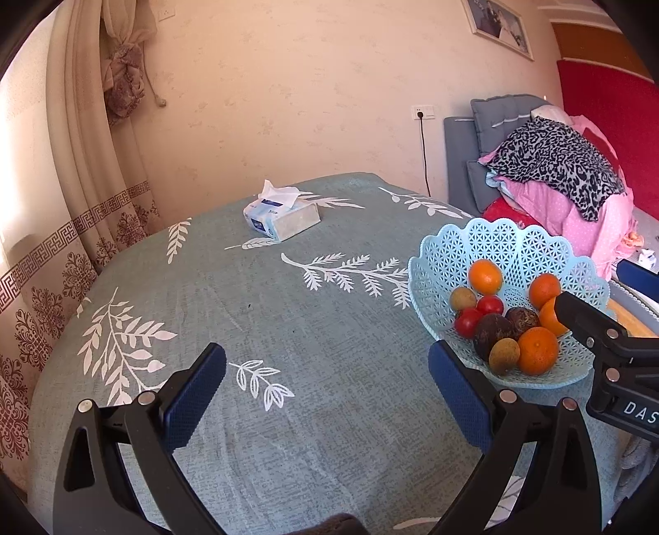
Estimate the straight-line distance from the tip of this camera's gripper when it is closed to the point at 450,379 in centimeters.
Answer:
6.7

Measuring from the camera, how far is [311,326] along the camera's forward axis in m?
0.254

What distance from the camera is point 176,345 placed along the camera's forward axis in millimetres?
255

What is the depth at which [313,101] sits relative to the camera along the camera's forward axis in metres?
1.030

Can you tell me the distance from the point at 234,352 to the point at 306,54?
1.314m

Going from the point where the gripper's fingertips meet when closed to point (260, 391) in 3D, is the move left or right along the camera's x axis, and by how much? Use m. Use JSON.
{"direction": "left", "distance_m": 0.058}

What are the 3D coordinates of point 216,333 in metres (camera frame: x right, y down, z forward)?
(-0.127, 0.070, 0.265)

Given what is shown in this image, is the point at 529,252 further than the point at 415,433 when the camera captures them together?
Yes

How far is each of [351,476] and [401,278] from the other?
0.221 meters

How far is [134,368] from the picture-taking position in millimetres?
227

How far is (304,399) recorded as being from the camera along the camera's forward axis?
7.32 inches

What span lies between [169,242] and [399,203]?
503 mm

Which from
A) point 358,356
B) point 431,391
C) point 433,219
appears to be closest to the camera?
point 431,391

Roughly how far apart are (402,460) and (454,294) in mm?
157

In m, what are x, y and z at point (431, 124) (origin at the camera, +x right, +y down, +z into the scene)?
(0.639, -0.901, 1.271)

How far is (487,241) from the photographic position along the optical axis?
25.6 cm

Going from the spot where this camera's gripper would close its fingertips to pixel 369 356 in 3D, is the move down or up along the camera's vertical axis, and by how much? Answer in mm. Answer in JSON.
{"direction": "down", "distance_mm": 40}

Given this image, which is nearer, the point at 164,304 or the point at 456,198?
the point at 164,304

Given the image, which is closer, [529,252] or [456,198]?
[529,252]

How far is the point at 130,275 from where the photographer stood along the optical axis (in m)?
0.425

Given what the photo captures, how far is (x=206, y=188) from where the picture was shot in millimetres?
1059

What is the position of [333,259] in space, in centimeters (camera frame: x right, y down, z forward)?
(0.9, -1.6, 34.9)

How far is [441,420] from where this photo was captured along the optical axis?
0.145 metres

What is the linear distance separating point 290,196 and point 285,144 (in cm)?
84.0

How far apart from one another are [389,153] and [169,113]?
116.4 cm

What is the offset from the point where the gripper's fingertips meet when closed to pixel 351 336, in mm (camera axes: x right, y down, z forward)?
(23, 26, 105)

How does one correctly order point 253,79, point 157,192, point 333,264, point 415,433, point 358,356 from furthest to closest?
point 157,192 → point 253,79 → point 333,264 → point 358,356 → point 415,433
